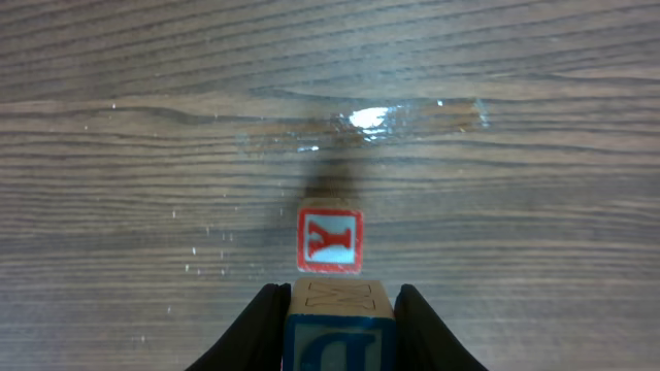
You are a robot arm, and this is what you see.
**Question:** Less than 10 inches from the camera: is that where the surface at (438, 71) is? Yes or no?
**Answer:** yes

**Question:** Tell me the distance from the camera to the surface at (508, 340).
**Answer:** 7.3 inches

**Question:** Please estimate how far the surface at (99, 297) lies from the surface at (566, 55).
**Answer:** 11.2 inches

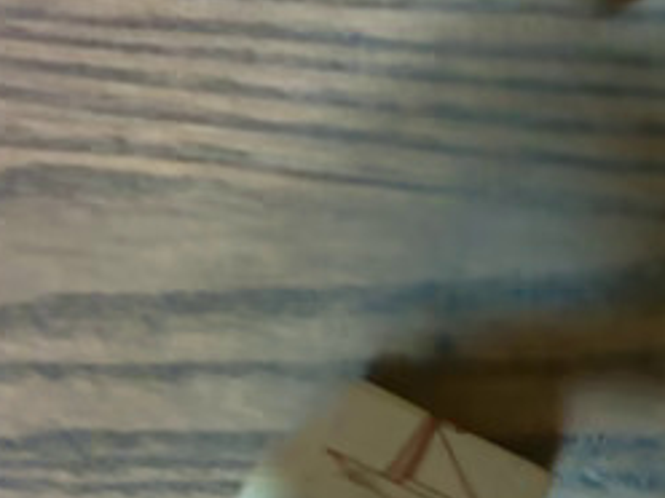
**Question:** Less than 7 inches from the camera: is that where the surface at (229, 451) is? Yes or no?
**Answer:** yes

**Question:** Tell me the distance from the camera to the surface at (119, 38).
**Answer:** 5.2 inches

**Question:** Please estimate how far the surface at (500, 6) lies from the surface at (127, 378).
**Answer:** 3.0 inches

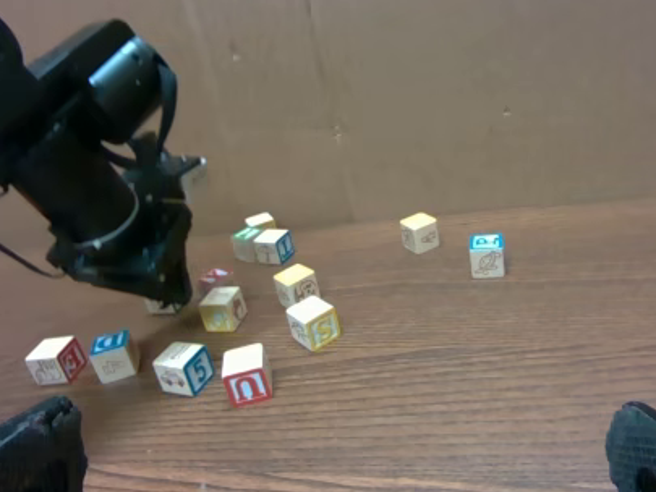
**Question:** Less than 10 inches from the camera: is that where the surface at (237, 240) is? Yes or no?
**Answer:** no

**Question:** Tell me the distance from the camera to the surface at (175, 233).
**Answer:** 16.6 inches

**Question:** Please estimate how far the surface at (130, 89) lies from the surface at (12, 381).
**Answer:** 12.1 inches

